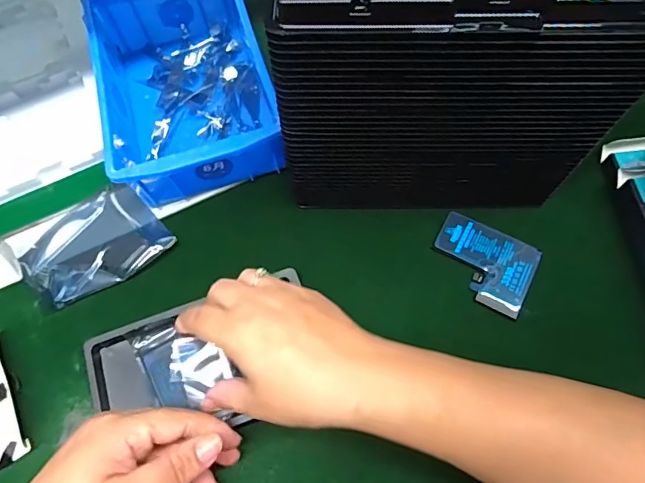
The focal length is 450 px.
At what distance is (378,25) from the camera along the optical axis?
0.698 feet

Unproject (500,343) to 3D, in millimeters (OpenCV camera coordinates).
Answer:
(129, 74, 329)

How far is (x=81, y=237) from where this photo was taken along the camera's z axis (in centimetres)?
37.4

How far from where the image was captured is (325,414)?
23.5 centimetres

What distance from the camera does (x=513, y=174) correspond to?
0.34m

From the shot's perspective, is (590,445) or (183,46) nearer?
(590,445)

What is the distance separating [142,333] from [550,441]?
0.879 feet

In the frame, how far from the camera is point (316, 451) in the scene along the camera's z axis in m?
0.30

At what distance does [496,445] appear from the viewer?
234 millimetres

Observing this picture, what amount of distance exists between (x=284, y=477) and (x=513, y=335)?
18.9 centimetres

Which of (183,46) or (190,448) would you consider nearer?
(190,448)

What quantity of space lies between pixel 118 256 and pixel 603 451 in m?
0.34

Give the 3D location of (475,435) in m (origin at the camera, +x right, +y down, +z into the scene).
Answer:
(0.079, 0.100, 0.234)

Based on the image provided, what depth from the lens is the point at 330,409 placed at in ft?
0.77

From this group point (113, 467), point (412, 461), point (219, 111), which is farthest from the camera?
point (219, 111)

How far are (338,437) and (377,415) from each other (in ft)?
0.29

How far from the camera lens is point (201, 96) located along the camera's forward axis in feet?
1.35

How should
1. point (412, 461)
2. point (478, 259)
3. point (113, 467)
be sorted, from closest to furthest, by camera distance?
point (113, 467) < point (412, 461) < point (478, 259)

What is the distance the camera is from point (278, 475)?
0.30 meters

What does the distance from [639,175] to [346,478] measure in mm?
307

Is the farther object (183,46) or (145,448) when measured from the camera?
(183,46)

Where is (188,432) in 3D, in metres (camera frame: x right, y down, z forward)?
(-0.077, 0.110, 0.261)

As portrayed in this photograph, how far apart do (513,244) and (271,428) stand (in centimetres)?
22.6
